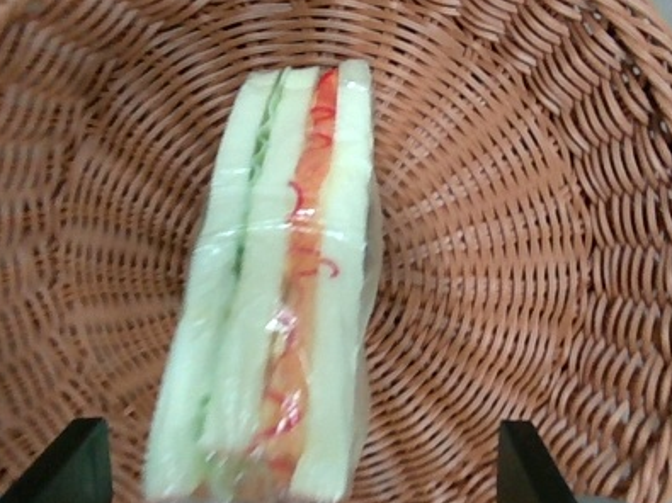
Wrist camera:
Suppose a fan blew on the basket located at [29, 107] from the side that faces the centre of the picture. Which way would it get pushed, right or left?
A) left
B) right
A)
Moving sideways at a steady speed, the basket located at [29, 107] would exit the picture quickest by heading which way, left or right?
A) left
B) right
A)
